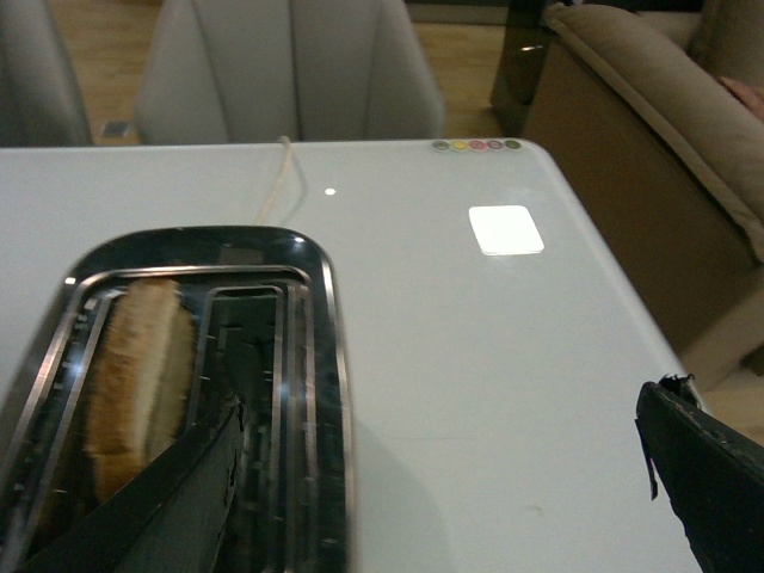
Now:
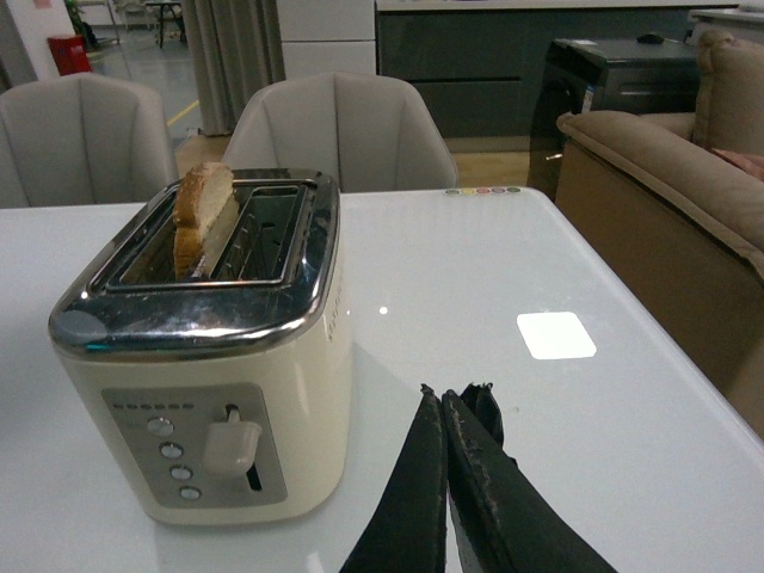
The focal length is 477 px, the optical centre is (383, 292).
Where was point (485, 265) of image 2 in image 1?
[487, 272]
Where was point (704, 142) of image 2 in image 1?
[705, 57]
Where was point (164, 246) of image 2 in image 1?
[78, 449]
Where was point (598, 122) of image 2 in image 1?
[594, 22]
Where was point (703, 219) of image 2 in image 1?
[701, 169]
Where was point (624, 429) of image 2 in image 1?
[654, 531]
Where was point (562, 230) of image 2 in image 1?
[572, 217]
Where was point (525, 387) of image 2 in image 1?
[544, 471]
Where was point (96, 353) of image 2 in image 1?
out of view
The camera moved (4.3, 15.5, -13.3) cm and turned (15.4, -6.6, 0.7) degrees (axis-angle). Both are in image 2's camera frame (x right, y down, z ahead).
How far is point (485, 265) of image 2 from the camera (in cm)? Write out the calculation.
Match in image 1: (487, 272)
Lens distortion: small
Corrected for the turn = (487, 272) rotated by (-15.4, 6.6, -0.7) degrees = (551, 402)
Disparity in y = 402 − 265 = 137 px
Pixels from centre = 402 − 292 = 110 px
Depth = (focal length × move down − pixels from centre × move ahead) ÷ disparity = (477 × 15.5 − 110 × (-13.3)) ÷ 137 = (7393.5 − (-1463)) ÷ 137 = 8856.5 ÷ 137 = 64.6 cm
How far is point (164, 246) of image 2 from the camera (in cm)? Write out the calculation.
Match in image 1: (78, 449)
Lens distortion: small
Corrected for the turn = (78, 449) rotated by (-15.4, 6.6, -0.7) degrees = (119, 595)
Disparity in y = 595 − 246 = 349 px
Pixels from centre = 595 − 292 = 303 px
Depth = (focal length × move down − pixels from centre × move ahead) ÷ disparity = (477 × 15.5 − 303 × (-13.3)) ÷ 349 = (7393.5 − (-4029.9)) ÷ 349 = 11423.4 ÷ 349 = 32.7 cm
